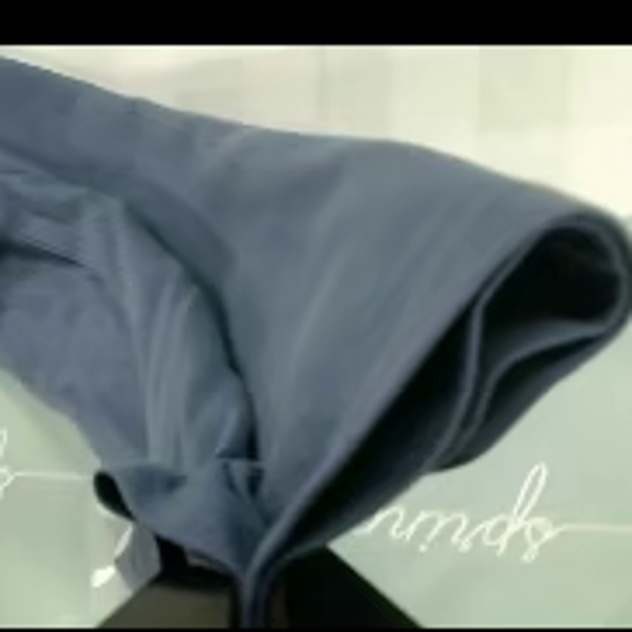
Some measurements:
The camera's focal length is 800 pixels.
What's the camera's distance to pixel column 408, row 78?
15.1in.
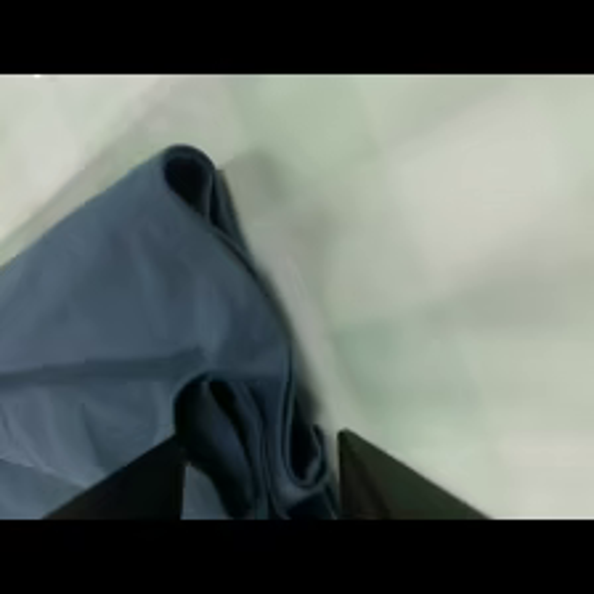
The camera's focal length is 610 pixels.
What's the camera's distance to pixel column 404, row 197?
6.3in.
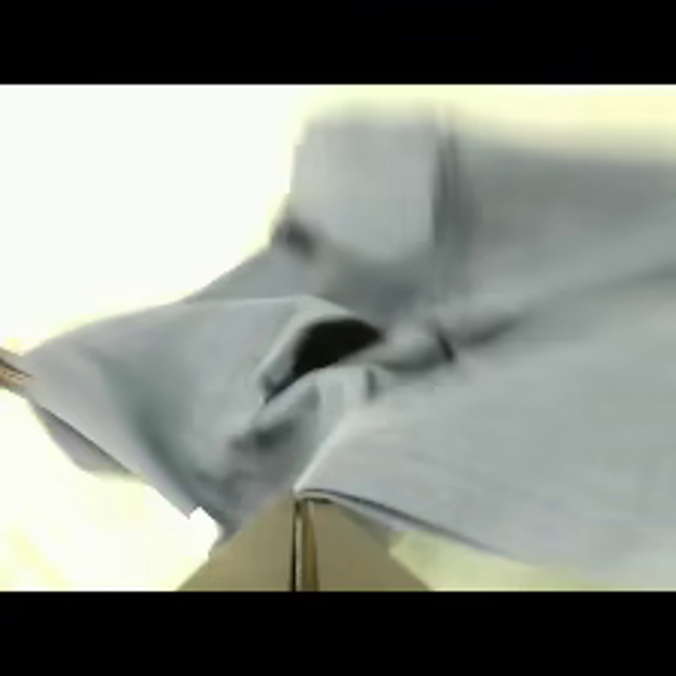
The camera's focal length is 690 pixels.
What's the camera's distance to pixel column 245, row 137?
19.8in.
